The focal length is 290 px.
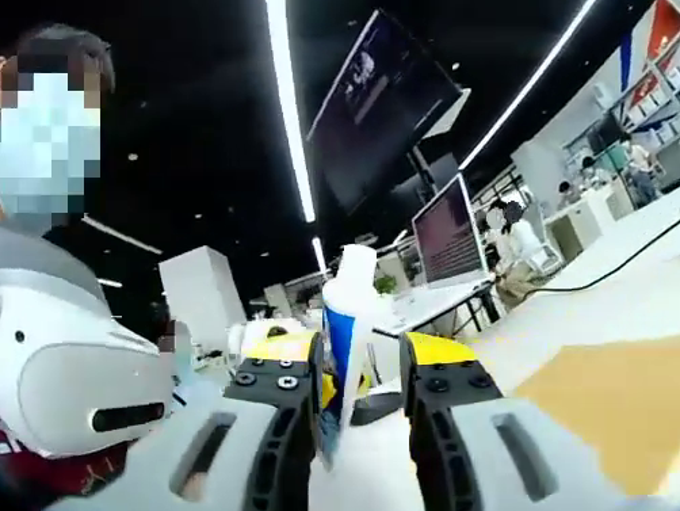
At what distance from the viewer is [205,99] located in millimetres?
2252

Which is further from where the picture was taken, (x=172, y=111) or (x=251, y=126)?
(x=251, y=126)

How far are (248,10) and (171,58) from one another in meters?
0.80

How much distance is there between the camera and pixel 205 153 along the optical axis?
2.90 m

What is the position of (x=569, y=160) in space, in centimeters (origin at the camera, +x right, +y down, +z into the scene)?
(394.2, -147.1, 353.6)

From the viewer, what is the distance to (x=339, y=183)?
3.296ft

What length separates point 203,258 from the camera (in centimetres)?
402.9

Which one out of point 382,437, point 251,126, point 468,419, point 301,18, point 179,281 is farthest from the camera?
point 179,281

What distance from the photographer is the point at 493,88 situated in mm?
3091

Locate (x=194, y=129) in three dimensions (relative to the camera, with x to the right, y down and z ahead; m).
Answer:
(-1.570, -1.270, 2.533)

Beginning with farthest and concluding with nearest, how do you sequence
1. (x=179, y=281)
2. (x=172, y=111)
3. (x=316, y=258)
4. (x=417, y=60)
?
(x=316, y=258)
(x=179, y=281)
(x=172, y=111)
(x=417, y=60)

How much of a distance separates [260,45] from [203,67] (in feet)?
1.82

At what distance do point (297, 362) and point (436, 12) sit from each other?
3.19 metres

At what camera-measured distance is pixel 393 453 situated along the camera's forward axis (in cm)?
28.4

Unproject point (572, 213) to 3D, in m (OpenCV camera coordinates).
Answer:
(2.774, -0.390, 2.573)

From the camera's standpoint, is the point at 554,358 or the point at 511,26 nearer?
the point at 554,358

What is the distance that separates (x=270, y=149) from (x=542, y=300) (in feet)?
10.72

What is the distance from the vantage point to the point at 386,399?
0.43 m

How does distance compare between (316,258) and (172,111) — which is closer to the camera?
(172,111)

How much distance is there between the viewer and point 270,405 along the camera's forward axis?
2.70 inches

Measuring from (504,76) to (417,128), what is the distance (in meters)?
3.70

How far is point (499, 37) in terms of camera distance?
2.25m

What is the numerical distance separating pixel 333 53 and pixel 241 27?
0.97 metres
